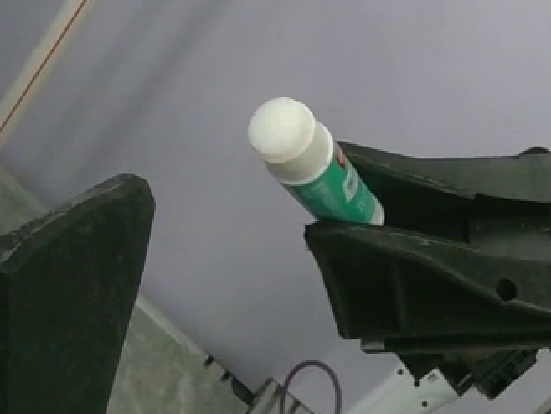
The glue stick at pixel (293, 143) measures 18mm across.
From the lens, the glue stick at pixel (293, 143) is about 179mm away.
